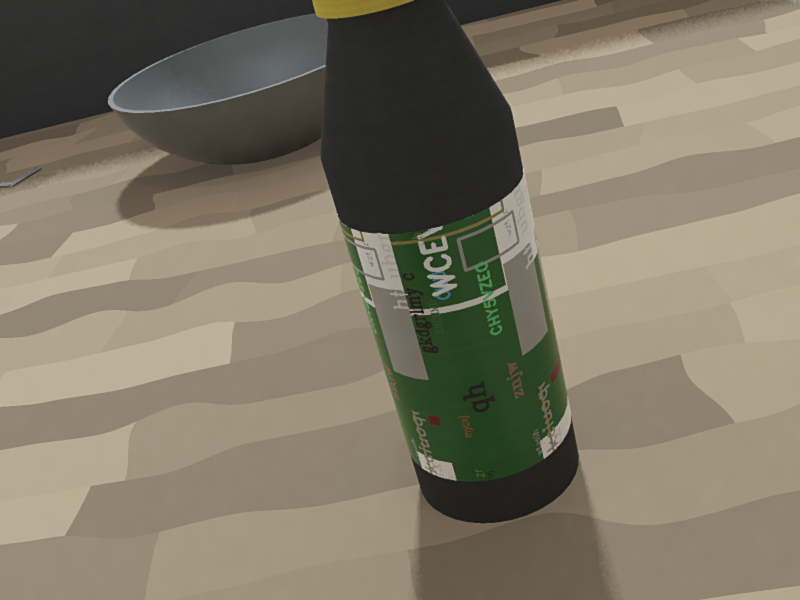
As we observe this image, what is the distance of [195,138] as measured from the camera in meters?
0.519

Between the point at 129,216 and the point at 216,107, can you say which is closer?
the point at 216,107

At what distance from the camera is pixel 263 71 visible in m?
0.649

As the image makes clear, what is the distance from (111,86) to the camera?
0.812 meters

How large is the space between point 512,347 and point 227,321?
19.2 cm

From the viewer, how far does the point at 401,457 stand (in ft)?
0.944

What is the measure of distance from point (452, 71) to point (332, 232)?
0.814 ft

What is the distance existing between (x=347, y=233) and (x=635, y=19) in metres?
0.472

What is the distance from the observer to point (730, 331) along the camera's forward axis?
0.993 feet

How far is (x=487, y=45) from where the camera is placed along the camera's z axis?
66.5 centimetres

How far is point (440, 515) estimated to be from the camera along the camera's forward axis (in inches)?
10.29

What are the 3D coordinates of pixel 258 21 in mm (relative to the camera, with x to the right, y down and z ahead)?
(-118, -231, 785)

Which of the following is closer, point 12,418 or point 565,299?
point 565,299

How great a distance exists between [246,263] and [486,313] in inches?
9.35

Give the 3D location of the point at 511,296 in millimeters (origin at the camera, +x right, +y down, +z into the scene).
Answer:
(27, -1, 225)

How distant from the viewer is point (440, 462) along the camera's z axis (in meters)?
0.249

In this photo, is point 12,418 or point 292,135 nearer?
point 12,418

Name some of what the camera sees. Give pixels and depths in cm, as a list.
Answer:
- bowl (227, 74): 64.6 cm
